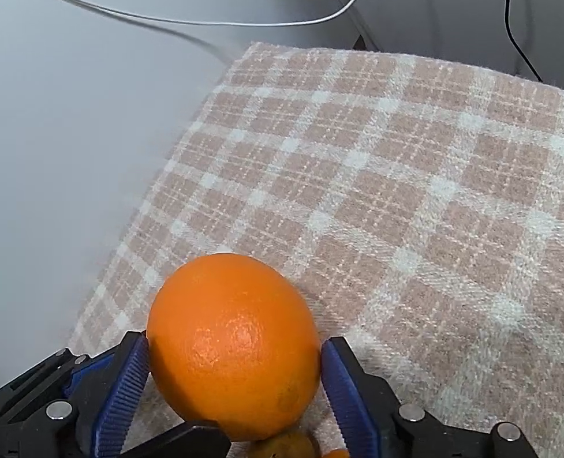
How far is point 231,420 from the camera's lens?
0.325 feet

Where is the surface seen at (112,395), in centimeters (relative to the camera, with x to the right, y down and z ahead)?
(-4.2, 4.2, 7.5)

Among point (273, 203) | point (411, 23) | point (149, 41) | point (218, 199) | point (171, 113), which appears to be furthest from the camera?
point (411, 23)

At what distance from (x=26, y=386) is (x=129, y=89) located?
8.45 inches

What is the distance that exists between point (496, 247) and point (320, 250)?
76 millimetres

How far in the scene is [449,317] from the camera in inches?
4.57

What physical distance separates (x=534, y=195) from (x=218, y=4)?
0.278 m

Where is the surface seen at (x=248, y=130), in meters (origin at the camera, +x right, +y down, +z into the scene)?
(-0.020, -0.063, 0.222)

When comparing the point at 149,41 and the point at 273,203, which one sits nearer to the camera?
the point at 273,203

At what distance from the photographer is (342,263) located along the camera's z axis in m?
0.149

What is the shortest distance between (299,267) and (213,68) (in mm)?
209

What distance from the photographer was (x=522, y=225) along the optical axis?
0.370 feet

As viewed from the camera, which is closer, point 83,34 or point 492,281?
point 492,281

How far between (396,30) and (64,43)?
35.1 cm

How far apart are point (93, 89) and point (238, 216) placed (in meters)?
0.147

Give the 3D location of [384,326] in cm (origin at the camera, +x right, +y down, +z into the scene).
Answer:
(4.0, 3.6, 12.8)

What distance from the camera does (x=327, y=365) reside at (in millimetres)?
110

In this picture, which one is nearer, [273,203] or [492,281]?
[492,281]

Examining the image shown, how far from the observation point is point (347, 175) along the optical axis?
0.167m

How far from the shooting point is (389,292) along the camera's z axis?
0.435 ft

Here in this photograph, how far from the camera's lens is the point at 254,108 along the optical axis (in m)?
0.228

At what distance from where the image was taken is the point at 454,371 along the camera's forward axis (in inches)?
4.19

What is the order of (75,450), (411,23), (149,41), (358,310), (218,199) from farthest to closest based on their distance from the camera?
1. (411,23)
2. (149,41)
3. (218,199)
4. (358,310)
5. (75,450)
